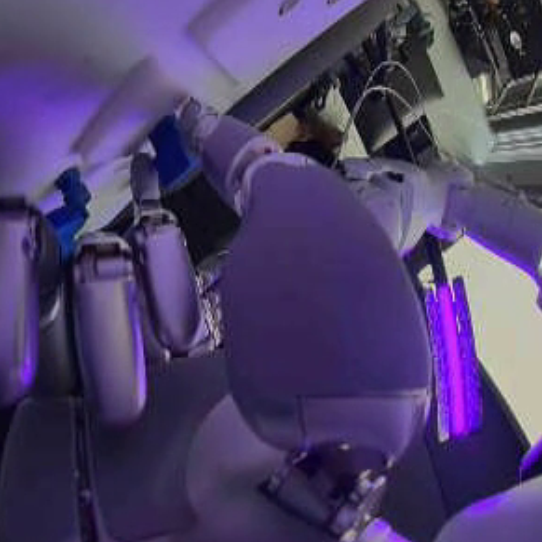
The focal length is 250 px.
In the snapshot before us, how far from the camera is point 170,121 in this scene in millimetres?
111

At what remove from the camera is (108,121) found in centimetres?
7.7

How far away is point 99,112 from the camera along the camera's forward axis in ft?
0.241

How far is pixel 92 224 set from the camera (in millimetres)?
218

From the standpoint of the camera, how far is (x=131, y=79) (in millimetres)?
70

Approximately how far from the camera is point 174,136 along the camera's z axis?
0.111 m
